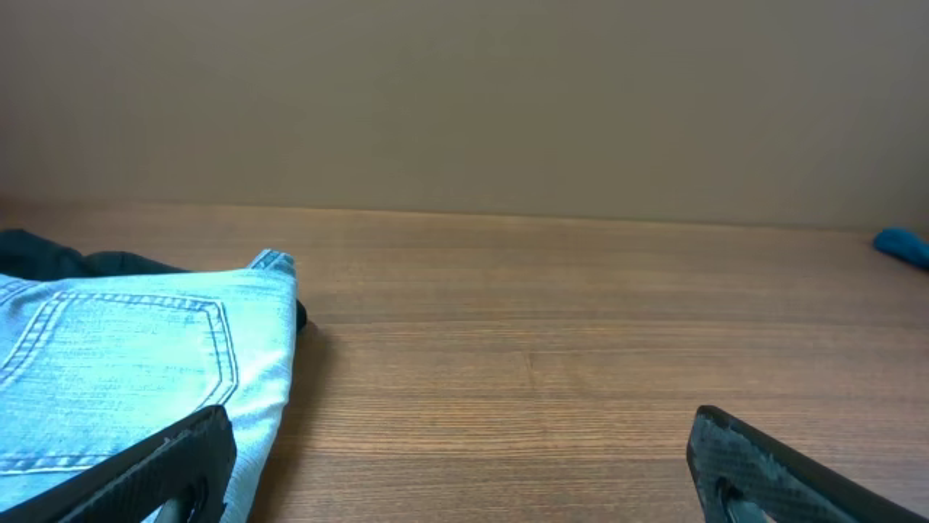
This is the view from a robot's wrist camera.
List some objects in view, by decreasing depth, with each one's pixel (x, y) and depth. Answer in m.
1. dark green cloth: [23, 254]; 0.366 m
2. light blue denim jeans: [90, 369]; 0.265 m

